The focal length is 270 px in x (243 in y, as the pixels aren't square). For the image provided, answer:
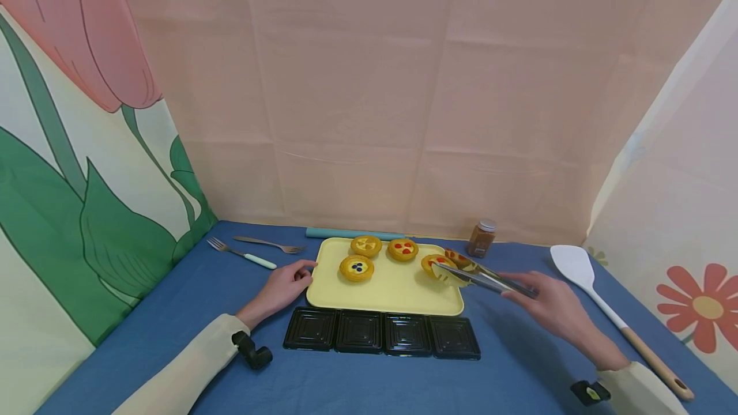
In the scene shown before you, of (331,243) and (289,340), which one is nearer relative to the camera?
(289,340)

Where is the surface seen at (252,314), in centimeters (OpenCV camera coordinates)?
(-19.3, 18.9, 43.4)

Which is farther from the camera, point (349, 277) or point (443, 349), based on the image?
point (349, 277)

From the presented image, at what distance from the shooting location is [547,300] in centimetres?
41.3

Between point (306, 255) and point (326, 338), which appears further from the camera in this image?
point (306, 255)

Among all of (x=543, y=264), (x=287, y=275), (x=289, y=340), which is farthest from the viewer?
(x=543, y=264)

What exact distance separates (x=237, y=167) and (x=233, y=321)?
0.38 metres

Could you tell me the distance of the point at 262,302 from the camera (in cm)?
45.2

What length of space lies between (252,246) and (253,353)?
307 mm

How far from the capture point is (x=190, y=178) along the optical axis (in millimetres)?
608

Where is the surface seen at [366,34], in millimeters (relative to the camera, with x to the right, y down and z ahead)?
(-13, -336, 478)

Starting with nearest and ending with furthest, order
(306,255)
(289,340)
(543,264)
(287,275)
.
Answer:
(289,340) → (287,275) → (306,255) → (543,264)

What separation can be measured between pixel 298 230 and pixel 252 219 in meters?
0.13

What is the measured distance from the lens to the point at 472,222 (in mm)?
740

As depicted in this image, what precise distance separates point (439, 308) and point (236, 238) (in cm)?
50.8

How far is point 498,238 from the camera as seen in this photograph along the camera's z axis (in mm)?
785

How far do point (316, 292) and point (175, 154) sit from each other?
1.429ft

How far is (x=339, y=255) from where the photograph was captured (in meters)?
0.64

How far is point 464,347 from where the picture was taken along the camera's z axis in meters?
0.47

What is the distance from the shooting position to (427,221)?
738mm

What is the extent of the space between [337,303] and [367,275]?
3.46 inches

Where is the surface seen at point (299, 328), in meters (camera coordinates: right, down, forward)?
(-0.127, 0.231, 0.469)

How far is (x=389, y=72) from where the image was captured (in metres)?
0.52
